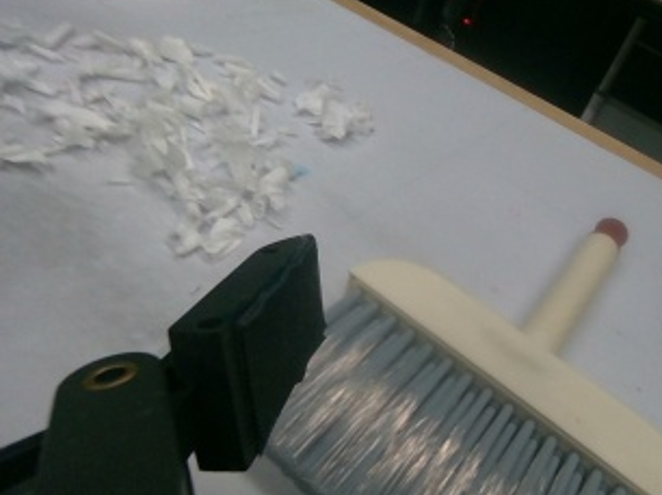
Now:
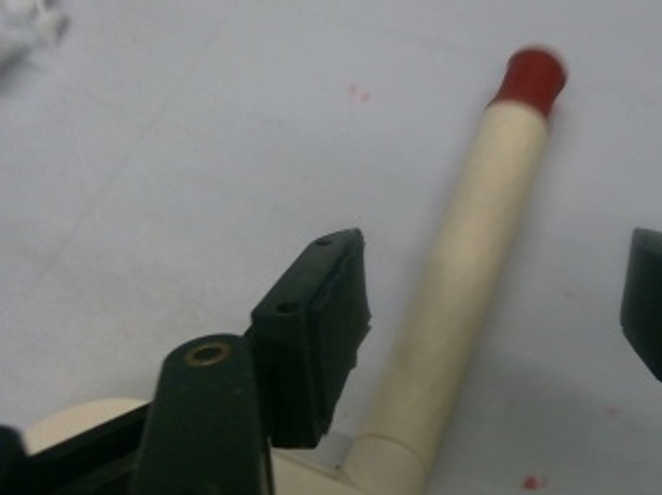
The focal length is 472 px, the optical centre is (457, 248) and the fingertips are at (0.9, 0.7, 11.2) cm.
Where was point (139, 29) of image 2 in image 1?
[408, 145]
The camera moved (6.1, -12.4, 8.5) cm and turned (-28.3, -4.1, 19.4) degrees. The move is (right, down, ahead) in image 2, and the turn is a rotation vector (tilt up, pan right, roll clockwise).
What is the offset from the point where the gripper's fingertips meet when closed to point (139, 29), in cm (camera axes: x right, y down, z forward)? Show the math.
Match in image 1: (408, 145)
Lens distortion: small
Without the rotation = (408, 145) rotated by (28.3, 4.1, -19.4) degrees = (347, -123)
Disparity in x = 347 - 139 = 208 px
Pixels from centre = 347 - 457 = -110 px
Depth = (focal length * move right - pixels from centre * move ahead) / disparity = (472 * 6.1 - (-110) * 8.5) / 208 = (2879.2 - (-935)) / 208 = 3814.2 / 208 = 18.3 cm
Right of the camera: about -12.5 cm
Down from the camera: about -8.7 cm
Offset = (right, down, depth) - fingertips = (-12.5, -8.7, 18.3) - (0.9, 0.7, 11.2) = (-13.4, -9.4, 7.1) cm
Would closing now pinch that exact spot? no
